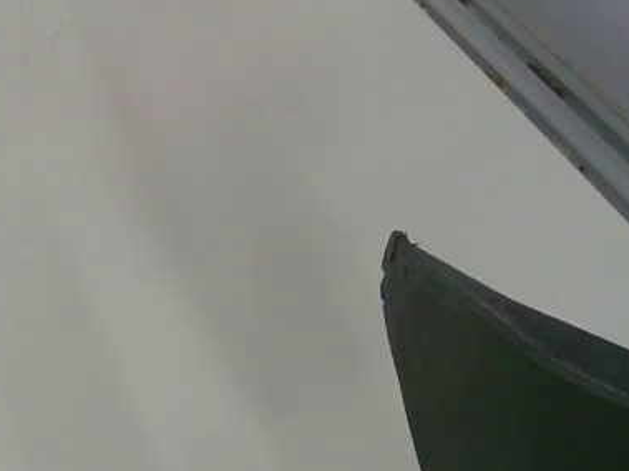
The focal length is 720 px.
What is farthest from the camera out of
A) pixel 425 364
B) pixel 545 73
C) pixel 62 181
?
pixel 545 73

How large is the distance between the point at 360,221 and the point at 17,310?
0.209 m

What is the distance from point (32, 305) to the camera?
1.347 ft

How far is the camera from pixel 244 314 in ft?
1.297

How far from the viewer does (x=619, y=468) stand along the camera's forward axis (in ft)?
0.252

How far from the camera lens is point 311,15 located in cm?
47.0

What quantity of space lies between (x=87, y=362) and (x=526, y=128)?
10.96 inches

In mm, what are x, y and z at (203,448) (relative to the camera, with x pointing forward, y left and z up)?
(370, 58, -108)

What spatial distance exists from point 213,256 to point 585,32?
256 millimetres

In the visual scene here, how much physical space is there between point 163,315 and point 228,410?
64mm

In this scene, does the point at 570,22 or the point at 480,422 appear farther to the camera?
the point at 570,22

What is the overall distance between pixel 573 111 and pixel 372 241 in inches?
6.12

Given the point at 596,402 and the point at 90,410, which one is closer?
the point at 596,402

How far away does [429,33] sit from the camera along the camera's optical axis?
0.453m

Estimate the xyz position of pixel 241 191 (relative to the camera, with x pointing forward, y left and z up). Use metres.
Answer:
(0.425, 0.045, 0.026)

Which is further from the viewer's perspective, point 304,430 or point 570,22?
point 570,22

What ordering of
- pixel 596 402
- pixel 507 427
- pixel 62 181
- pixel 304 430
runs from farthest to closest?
pixel 62 181 > pixel 304 430 > pixel 507 427 > pixel 596 402

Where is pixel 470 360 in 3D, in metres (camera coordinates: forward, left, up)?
(0.110, -0.022, -0.018)

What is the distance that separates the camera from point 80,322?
40.4cm

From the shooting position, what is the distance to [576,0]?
43.6 cm

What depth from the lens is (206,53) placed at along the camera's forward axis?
468mm

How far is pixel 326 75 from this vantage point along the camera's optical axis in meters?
0.451
